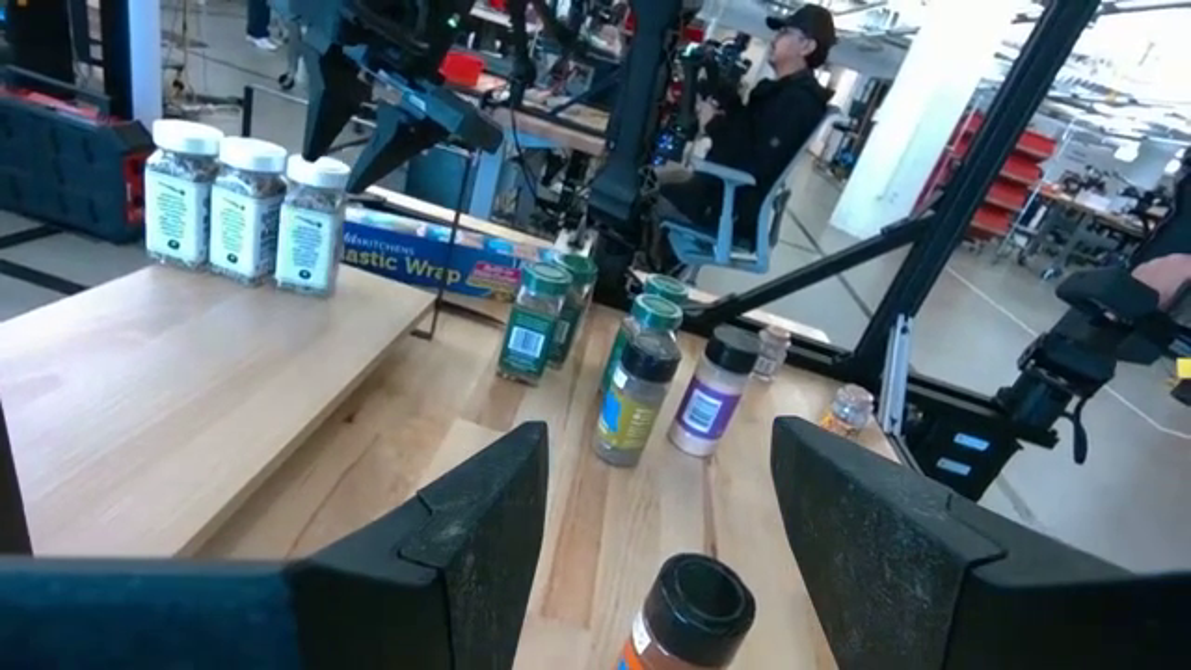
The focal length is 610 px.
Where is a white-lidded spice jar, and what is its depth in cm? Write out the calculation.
Location: (250, 185)
Opposite edges: (236, 280), (256, 140)
Apparent span = √((256 - 236)² + (280 - 140)²) = 141 px
Real span ≈ 11.0 cm
Distance = focal length · real span / apparent span = 610 · 11.0 / 141 = 47.6 cm
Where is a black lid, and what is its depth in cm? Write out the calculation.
Location: (700, 605)
Opposite edges: (654, 587), (747, 634)
Apparent span = √((747 - 654)² + (634 - 587)²) = 104 px
Real span ≈ 4.3 cm
Distance = focal length · real span / apparent span = 610 · 4.3 / 104 = 25.2 cm
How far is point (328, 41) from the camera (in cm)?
39.6
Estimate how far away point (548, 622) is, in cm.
34.7
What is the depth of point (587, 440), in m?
0.512
